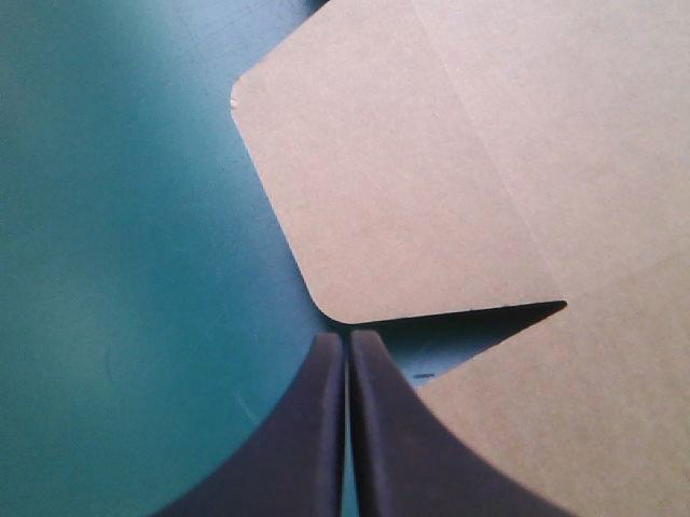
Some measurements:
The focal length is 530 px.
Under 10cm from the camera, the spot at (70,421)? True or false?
false
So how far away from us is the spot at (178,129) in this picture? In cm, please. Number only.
35.3
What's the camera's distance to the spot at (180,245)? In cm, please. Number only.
31.1
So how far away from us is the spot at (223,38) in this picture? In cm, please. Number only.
38.9
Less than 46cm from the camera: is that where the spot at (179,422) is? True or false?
true
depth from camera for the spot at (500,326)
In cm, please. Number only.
26.2
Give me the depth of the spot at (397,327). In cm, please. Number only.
27.0
